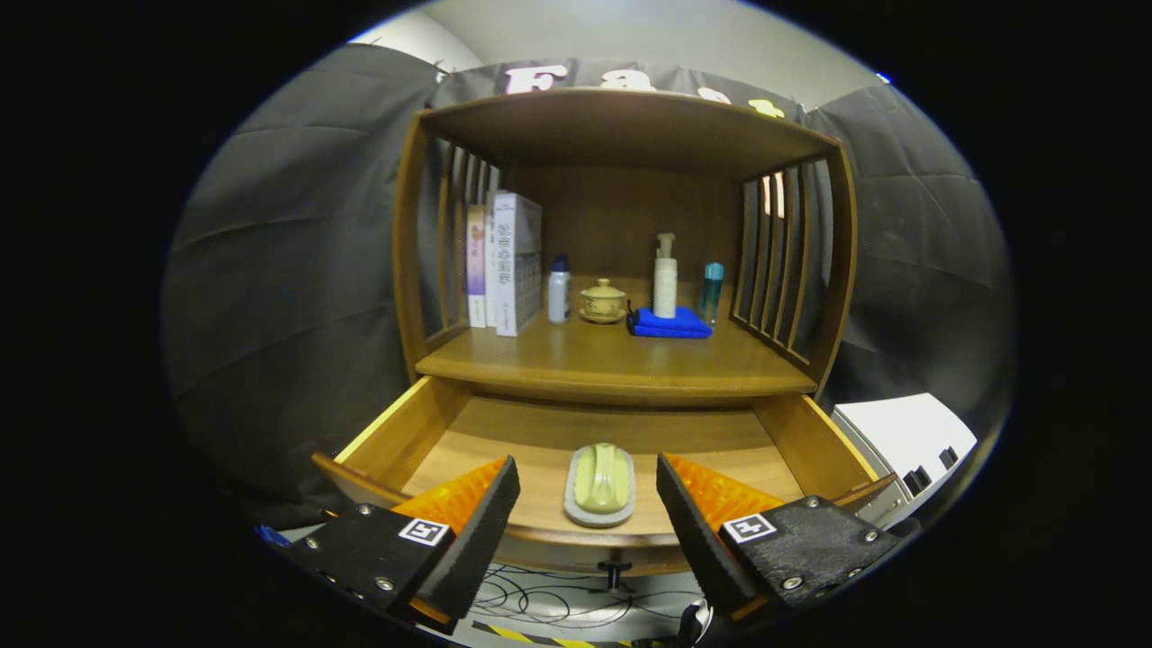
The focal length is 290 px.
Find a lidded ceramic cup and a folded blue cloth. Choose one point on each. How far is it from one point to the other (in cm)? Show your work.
Lidded ceramic cup: at (603, 301), depth: about 51.8 cm
Folded blue cloth: at (670, 325), depth: about 49.2 cm
Offset across the image: about 12.5 cm
Depth offset = 51.8 - 49.2 = 2.6 cm
Total distance = sqrt(offset across the image^2 + depth offset^2) = sqrt(12.5^2 + 2.6^2) = 12.8 cm
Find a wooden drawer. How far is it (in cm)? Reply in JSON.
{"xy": [405, 432], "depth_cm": 27.3}
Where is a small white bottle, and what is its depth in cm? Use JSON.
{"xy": [559, 290], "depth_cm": 50.5}
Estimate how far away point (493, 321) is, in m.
0.496
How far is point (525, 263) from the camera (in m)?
0.471
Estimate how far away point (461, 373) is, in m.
0.330
